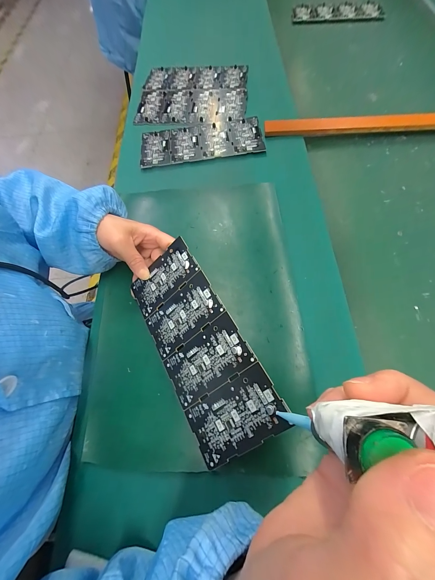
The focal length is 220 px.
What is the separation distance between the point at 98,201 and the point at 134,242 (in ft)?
0.204

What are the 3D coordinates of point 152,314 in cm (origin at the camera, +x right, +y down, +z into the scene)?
(-7.9, 3.0, 27.4)

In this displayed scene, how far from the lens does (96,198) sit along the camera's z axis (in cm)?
27.1

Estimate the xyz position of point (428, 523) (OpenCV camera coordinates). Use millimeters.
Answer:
(45, 49, 47)

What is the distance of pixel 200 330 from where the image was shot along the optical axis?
0.779 feet

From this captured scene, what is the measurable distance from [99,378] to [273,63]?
2.298 feet

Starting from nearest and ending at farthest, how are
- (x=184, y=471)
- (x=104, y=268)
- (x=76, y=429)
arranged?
1. (x=184, y=471)
2. (x=76, y=429)
3. (x=104, y=268)

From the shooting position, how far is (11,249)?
0.250 meters

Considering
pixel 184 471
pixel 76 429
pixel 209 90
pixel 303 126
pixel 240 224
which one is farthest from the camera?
pixel 209 90

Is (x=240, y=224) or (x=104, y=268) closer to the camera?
(x=104, y=268)

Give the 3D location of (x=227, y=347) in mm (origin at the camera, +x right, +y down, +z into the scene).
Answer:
(10, 56, 220)

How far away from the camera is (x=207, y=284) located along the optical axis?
0.793ft

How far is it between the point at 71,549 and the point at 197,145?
1.866ft

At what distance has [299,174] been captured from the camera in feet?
1.209

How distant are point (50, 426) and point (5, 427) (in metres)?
0.036

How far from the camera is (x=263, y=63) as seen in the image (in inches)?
19.52

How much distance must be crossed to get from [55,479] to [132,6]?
170.5 centimetres

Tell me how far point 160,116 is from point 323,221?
39.8cm

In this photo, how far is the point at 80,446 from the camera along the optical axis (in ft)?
0.822

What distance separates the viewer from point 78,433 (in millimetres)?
256

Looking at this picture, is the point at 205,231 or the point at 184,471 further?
the point at 205,231

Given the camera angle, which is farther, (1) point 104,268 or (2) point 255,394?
(1) point 104,268

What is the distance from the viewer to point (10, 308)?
19.8 cm
